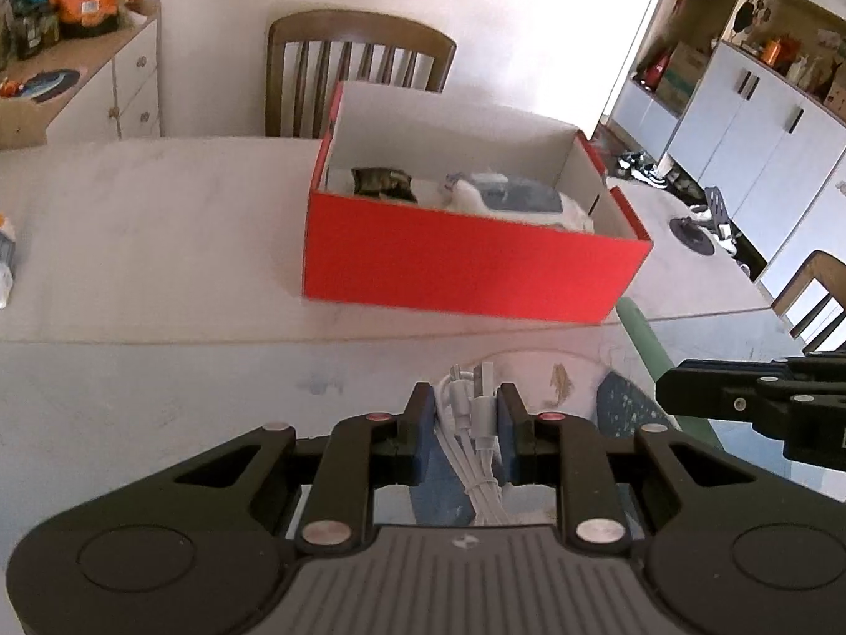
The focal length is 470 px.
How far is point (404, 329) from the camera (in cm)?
37.5
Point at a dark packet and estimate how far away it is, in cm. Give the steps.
Position in the image: (382, 178)
Opposite edges: (353, 180), (411, 187)
Size in pixels = sqrt((411 - 353)^2 + (187 - 180)^2) = 58 px
True size: about 6.0 cm
Distance from the camera = focal length * true size / size in pixels = 470 * 6.0 / 58 = 48.6 cm
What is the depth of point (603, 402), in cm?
37.7
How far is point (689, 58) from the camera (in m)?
2.313
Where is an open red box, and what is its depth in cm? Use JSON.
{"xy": [468, 268], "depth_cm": 36.1}
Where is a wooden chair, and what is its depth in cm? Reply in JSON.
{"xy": [359, 27], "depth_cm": 97.5}
